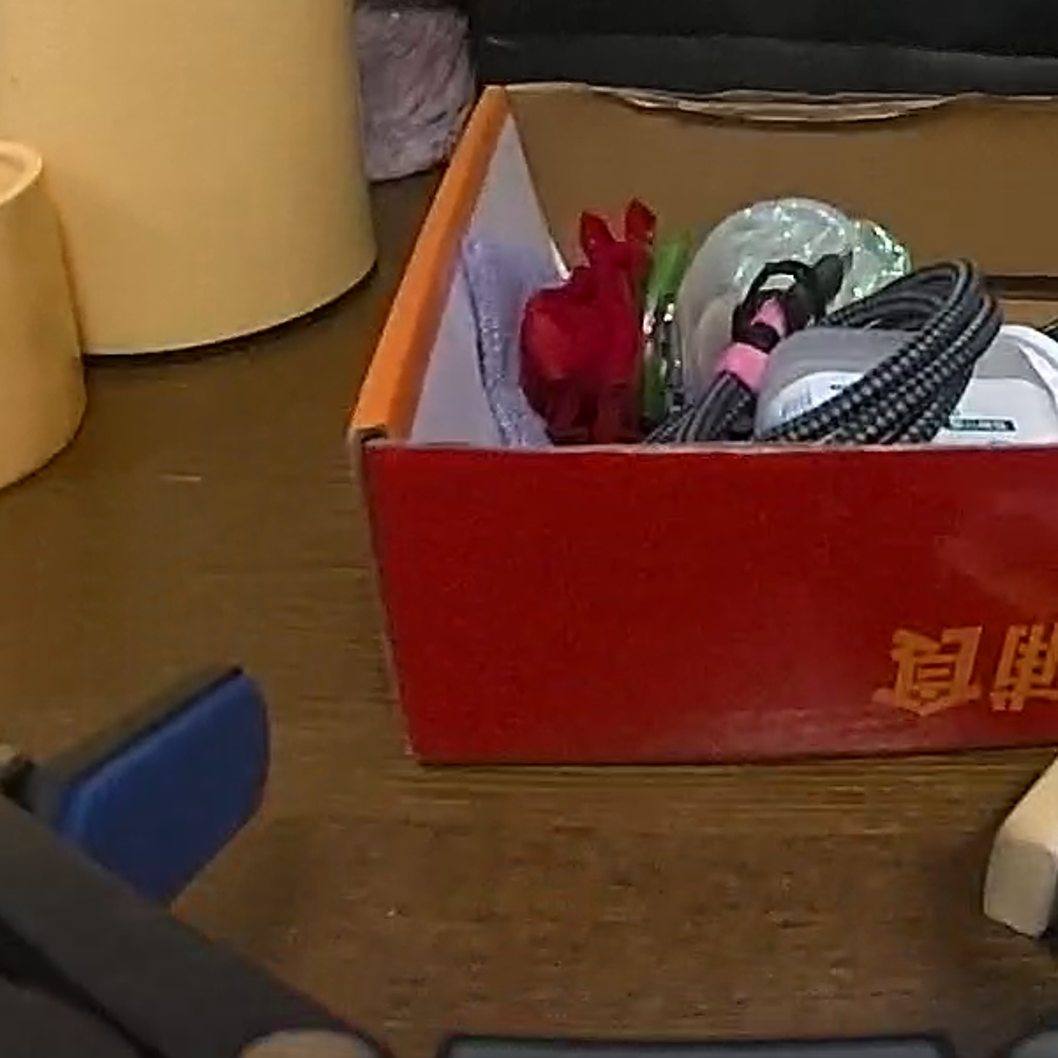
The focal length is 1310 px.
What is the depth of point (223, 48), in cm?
36.7
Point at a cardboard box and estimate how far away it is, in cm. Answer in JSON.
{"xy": [729, 598], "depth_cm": 21.7}
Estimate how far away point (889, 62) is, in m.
0.51
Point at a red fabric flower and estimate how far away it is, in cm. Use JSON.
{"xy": [582, 335], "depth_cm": 29.7}
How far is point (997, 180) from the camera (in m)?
0.42
